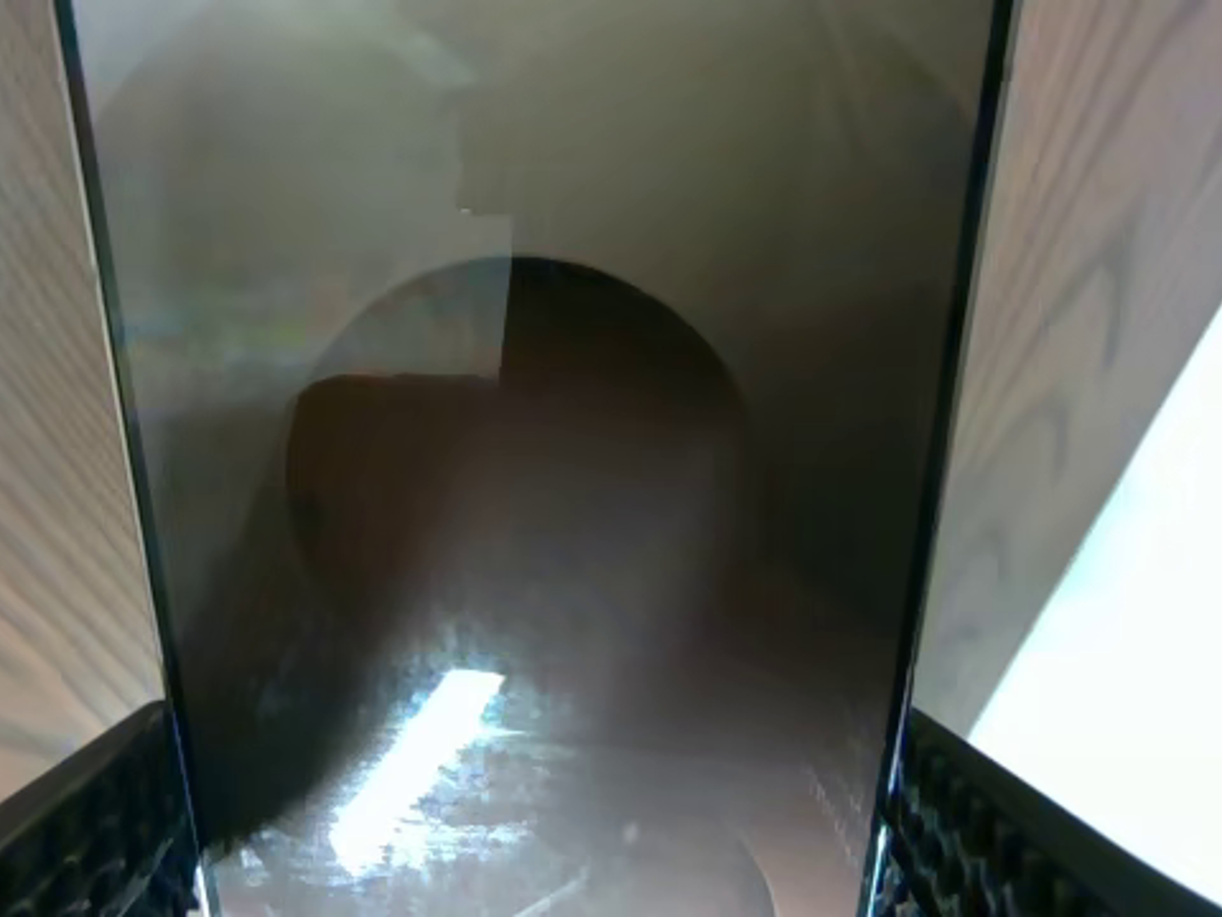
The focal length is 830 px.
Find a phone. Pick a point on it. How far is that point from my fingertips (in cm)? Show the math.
Where the fingertips would meet: pixel (547, 752), depth ~ 9.5 cm
Phone: pixel (540, 250), depth ~ 7.6 cm
Ahead = object depth - fingertip depth = 7.6 - 9.5 = -1.9 cm
Right of the fingertips ~ 0.0 cm
Down from the fingertips ~ -5.3 cm
Straight-line distance = sqrt(ahead**2 + right**2 + down**2) = sqrt((-1.9)**2 + 0.0**2 + (-5.3)**2) = 5.6 cm
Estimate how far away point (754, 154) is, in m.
0.073
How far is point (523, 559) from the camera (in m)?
0.084
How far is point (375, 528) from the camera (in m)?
0.084
